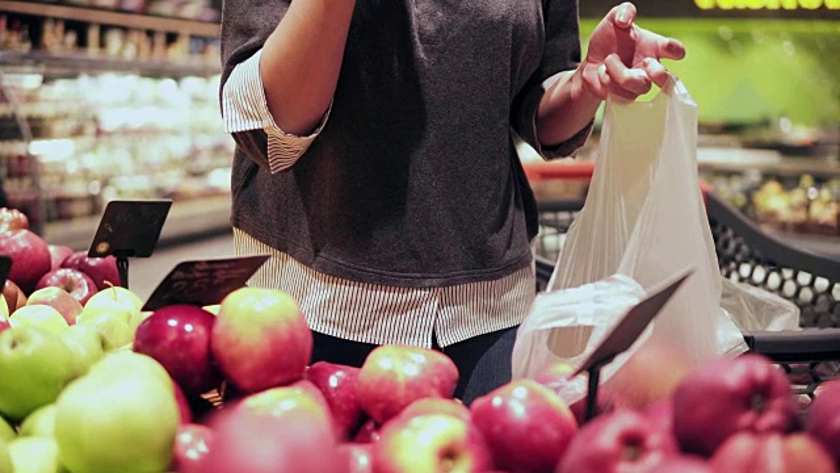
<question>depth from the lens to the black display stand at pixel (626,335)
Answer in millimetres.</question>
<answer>1139 millimeters</answer>
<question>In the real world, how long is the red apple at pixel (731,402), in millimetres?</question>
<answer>79 millimeters</answer>
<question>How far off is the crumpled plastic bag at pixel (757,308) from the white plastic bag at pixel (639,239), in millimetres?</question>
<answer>453 millimeters</answer>
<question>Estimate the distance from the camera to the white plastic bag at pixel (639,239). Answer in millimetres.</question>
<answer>1415 millimeters</answer>
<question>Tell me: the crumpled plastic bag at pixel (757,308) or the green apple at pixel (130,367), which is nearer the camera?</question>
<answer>the green apple</answer>
